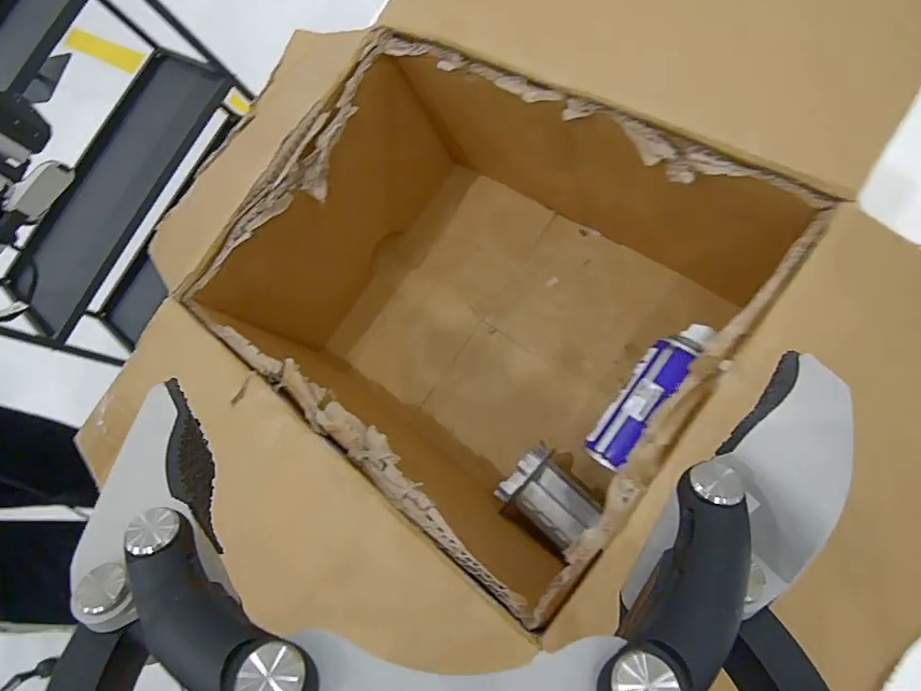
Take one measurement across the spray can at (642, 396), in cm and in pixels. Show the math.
Real size ≈ 11.3 cm
Opposite edges: (595, 460), (696, 324)
Size in pixels = √((696 − 595)² + (460 − 324)²) = 169 px
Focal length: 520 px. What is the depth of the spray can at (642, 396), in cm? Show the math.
Distance from the camera = focal length × real size / size in pixels = 520 × 11.3 / 169 = 34.8 cm
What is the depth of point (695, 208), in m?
0.30
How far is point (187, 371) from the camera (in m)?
0.32
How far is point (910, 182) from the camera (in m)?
0.35
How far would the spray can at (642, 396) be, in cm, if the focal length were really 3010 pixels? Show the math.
Distance from the camera = focal length × real size / size in pixels = 3010 × 11.3 / 169 = 201.3 cm
